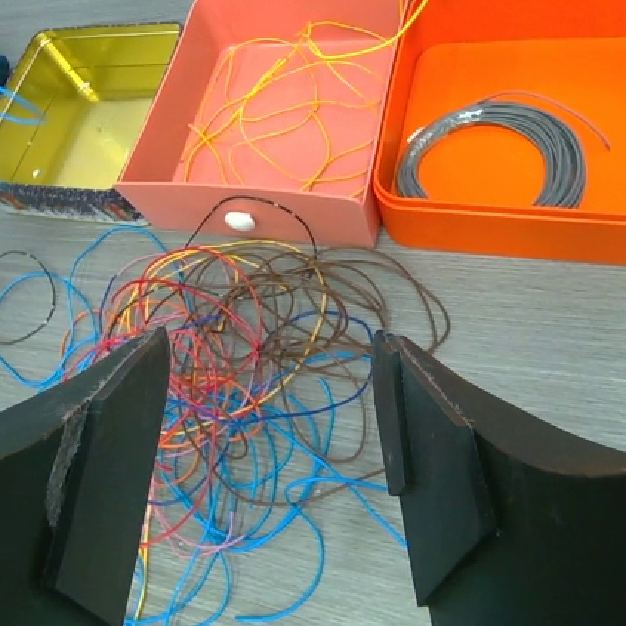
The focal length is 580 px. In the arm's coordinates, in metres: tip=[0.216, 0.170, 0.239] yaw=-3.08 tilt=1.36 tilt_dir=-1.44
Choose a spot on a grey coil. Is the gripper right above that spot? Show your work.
Grey coil: at (557, 141)
Where the gripper would land: (398, 479)
Offset right in the image ~ 0.127 m
Offset up in the image ~ 0.210 m
Image right, in the arm's axes = (cos(yaw), sin(yaw)) = (cos(-3.08), sin(-3.08)) = (-0.998, -0.062)
Image up, in the arm's axes = (-sin(yaw), cos(yaw)) = (0.062, -0.998)
Move = offset right * image right + offset up * image up = 0.127 * (-0.998, -0.062) + 0.210 * (0.062, -0.998) = (-0.114, -0.217) m
New position = tip + move = (0.216, 0.170) + (-0.114, -0.217) = (0.102, -0.047) m
Distance to move = sqrt((-0.114)**2 + (-0.217)**2) = 0.245 m
Lined up (within 0.02 m)? 0.245 >= 0.02, so no
